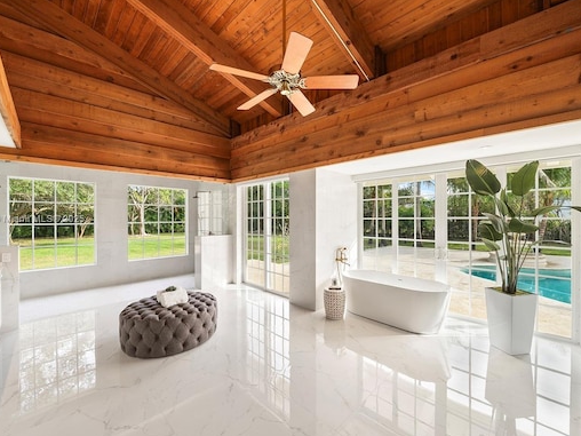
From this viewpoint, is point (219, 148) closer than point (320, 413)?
No

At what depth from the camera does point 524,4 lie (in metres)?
2.43

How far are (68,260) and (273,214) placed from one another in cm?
435

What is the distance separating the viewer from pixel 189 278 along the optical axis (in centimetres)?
716

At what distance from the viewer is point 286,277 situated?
5.47 m

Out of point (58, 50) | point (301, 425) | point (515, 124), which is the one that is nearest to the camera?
point (301, 425)

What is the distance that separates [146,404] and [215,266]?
3.88 metres

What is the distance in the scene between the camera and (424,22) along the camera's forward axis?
2.91m

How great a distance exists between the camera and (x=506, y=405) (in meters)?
2.14

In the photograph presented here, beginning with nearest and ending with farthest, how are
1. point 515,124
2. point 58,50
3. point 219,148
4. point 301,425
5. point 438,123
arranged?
point 301,425 < point 515,124 < point 438,123 < point 58,50 < point 219,148

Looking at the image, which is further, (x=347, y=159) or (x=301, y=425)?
(x=347, y=159)

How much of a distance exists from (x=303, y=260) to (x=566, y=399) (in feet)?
10.9

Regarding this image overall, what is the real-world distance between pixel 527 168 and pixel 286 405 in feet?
10.2

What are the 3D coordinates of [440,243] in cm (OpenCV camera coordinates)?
(220, 37, 401)

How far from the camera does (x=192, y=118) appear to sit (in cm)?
554

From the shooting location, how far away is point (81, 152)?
4.47 metres

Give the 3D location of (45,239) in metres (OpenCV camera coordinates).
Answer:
(-4.88, 0.44, 5.93)

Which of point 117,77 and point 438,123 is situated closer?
point 438,123

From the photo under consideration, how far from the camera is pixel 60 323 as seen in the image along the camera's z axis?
4.21 metres

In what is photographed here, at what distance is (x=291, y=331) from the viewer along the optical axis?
3.72m

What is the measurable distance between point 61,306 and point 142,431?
413 centimetres

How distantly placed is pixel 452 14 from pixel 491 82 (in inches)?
32.6

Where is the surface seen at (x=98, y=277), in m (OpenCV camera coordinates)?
(-4.09, 1.28, 6.31)
